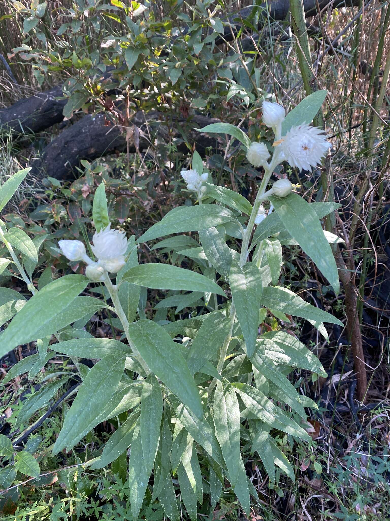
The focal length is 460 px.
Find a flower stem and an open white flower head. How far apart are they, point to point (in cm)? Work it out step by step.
Flower stem: at (123, 320), depth ≈ 42.8 cm
Open white flower head: at (304, 146), depth ≈ 37.0 cm
Difference across the image ≈ 21.4 cm
Depth difference = 42.8 − 37.0 = 5.8 cm
Straight-line distance = √(difference across the image² + depth difference²) = √(21.4² + 5.8²) = 22.2 cm
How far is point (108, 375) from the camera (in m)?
0.41
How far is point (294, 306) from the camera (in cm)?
45.6
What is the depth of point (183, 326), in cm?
56.3
